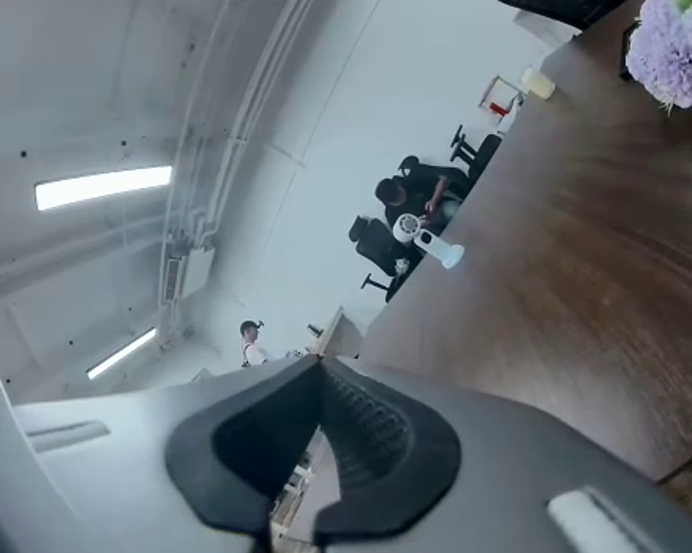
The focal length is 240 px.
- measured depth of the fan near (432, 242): 0.59 m.
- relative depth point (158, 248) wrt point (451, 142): 0.81 m.
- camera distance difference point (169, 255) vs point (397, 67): 0.84 m.
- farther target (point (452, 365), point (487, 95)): Point (487, 95).
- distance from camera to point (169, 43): 1.39 m.
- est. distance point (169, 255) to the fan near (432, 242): 3.42 m.
